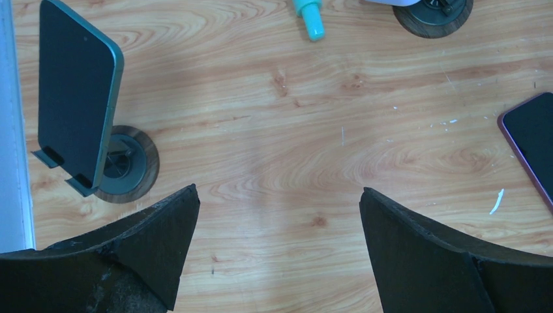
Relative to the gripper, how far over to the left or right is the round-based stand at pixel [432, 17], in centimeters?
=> Just about 17.7cm right.
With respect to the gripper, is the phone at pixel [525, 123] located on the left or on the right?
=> Right, as far as I can tell.
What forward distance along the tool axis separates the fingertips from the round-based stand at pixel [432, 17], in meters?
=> 0.253m from the fingertips.
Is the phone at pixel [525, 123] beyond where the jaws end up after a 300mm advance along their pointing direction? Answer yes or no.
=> no
